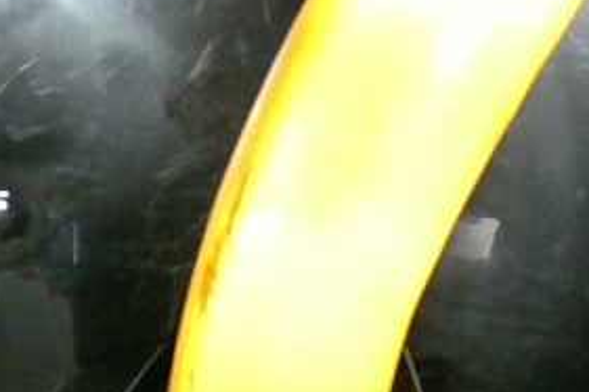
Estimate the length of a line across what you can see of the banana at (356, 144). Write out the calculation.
Real size ≈ 3.5 cm
Opposite edges: (253, 104), (474, 190)
Apparent size = √((474 - 253)² + (190 - 104)²) = 237 px
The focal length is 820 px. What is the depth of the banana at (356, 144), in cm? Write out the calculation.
Depth = focal length · real size / apparent size = 820 · 3.5 / 237 = 12.1 cm
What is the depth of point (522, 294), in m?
0.154
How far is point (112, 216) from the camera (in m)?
0.153
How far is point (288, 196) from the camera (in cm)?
11.5
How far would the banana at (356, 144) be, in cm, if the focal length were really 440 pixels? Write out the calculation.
Depth = focal length · real size / apparent size = 440 · 3.5 / 237 = 6.5 cm
